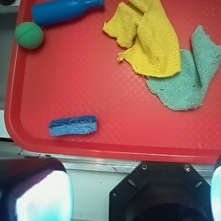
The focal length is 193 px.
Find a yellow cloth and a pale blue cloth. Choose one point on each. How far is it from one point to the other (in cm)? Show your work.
Yellow cloth: pixel (150, 31), depth: about 27.9 cm
Pale blue cloth: pixel (190, 77), depth: about 28.7 cm
Gap across the image: about 9.1 cm
Depth gap = 28.7 - 27.9 = 0.8 cm
Distance = sqrt(gap across the image^2 + depth gap^2) = sqrt(9.1^2 + 0.8^2) = 9.1 cm
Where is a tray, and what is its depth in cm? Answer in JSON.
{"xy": [73, 86], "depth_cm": 30.5}
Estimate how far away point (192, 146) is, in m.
0.291
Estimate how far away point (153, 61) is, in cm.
28.2
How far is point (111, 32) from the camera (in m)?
0.301
